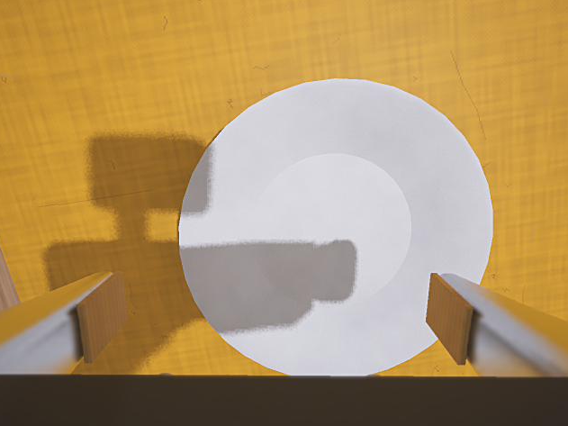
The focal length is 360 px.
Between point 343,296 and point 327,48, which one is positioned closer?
point 327,48

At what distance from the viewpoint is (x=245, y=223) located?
0.621ft

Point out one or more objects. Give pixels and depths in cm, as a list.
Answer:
- plate (332, 226): 19.3 cm

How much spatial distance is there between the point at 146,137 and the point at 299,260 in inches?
4.05

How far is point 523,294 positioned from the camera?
0.687ft

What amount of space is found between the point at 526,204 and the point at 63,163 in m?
0.248

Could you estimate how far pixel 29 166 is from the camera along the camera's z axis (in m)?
0.185

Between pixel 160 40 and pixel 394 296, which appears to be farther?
pixel 394 296

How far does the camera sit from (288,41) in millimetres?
174

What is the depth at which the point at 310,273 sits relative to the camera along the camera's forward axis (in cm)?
19.9

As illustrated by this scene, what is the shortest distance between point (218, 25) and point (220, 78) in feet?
0.078

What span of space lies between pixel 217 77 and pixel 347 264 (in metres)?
0.119

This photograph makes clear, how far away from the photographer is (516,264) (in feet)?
0.672

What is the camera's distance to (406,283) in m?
0.198

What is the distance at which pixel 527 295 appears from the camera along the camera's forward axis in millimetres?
210

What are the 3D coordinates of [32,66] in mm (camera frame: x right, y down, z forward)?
(-122, -71, 174)

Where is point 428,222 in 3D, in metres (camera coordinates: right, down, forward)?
(0.076, 0.005, 0.189)
